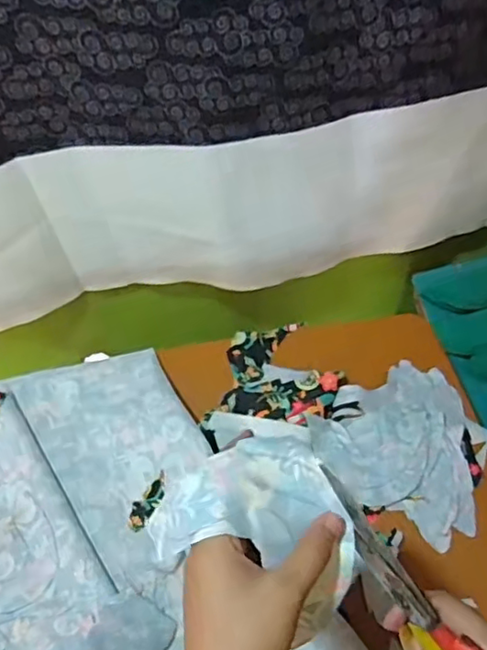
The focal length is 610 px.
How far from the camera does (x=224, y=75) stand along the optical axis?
64.9cm

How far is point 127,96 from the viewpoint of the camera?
0.666 m

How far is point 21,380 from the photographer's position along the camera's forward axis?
0.718 meters

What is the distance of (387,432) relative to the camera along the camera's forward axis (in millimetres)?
632

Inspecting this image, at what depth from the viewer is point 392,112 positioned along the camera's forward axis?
29.21 inches

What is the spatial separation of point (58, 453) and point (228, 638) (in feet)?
1.455

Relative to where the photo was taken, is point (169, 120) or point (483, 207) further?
point (483, 207)

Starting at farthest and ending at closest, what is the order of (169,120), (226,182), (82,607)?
(226,182) → (169,120) → (82,607)

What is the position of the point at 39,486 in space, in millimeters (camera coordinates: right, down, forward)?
(-212, 171, 628)

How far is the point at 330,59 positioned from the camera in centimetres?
65.7

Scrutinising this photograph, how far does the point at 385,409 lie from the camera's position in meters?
0.655

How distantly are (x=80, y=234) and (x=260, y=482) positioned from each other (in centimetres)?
57.2

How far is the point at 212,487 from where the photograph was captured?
300 mm

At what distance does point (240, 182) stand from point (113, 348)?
394 millimetres

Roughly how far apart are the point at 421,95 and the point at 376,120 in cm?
5.8

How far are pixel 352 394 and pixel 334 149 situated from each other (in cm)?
29.8

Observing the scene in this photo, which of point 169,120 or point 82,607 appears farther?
point 169,120

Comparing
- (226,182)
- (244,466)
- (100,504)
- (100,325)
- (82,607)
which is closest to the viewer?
(244,466)

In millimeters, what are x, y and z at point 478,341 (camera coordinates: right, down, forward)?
(316, 27, 818)

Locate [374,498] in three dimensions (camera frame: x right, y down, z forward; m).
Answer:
(0.136, 0.182, 0.609)

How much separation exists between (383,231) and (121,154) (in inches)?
13.69

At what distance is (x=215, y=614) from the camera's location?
0.873 feet
